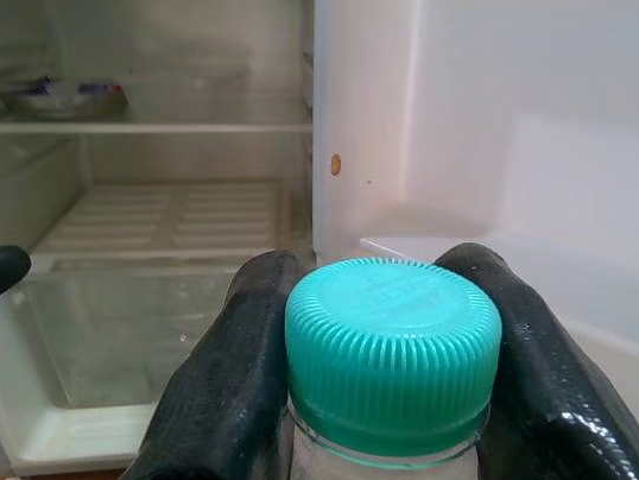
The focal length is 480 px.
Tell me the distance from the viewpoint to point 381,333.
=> 6.2 cm.
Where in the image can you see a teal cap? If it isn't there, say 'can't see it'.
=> 391,348
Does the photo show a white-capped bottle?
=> No.
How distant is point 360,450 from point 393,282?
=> 2.5 cm.
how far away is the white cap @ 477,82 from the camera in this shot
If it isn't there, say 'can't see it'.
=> can't see it
